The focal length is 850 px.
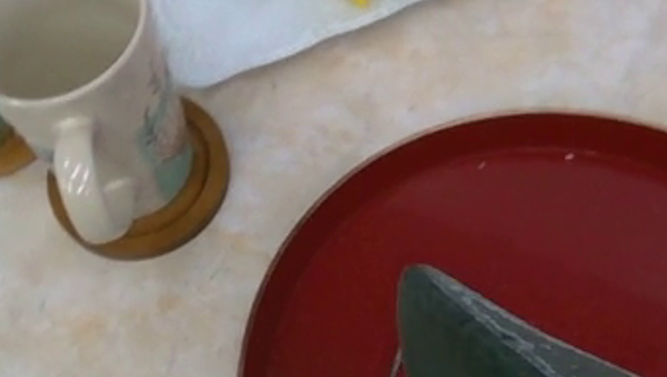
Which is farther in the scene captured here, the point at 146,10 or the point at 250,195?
the point at 250,195

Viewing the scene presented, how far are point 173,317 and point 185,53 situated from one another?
0.167m

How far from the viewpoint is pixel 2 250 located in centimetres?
48.2

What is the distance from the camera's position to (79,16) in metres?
0.419

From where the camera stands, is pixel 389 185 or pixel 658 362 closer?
pixel 658 362

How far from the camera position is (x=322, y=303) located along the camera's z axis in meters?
0.453

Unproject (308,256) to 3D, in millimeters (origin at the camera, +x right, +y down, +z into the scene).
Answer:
(-15, 36, 461)

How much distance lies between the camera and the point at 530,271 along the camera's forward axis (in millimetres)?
458

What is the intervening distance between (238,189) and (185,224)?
40mm

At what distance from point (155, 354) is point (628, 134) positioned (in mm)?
274

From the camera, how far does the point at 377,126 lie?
1.658ft

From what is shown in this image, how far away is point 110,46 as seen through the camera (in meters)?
0.435

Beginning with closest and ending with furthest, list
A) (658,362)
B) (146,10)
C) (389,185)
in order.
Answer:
(146,10) < (658,362) < (389,185)

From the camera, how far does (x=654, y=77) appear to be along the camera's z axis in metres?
0.510

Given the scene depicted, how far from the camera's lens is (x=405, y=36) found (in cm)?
53.3

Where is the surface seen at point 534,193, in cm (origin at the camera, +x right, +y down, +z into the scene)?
(10.4, 0.2, 47.8)

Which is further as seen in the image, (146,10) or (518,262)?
(518,262)

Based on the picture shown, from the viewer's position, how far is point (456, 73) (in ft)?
1.700

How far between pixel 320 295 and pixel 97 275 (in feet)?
0.419

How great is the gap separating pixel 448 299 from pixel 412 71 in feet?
1.314

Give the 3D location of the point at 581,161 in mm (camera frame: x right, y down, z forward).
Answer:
(130, -15, 484)

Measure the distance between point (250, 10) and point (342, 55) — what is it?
68 mm

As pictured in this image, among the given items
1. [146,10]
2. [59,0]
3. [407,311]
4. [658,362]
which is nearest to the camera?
[407,311]
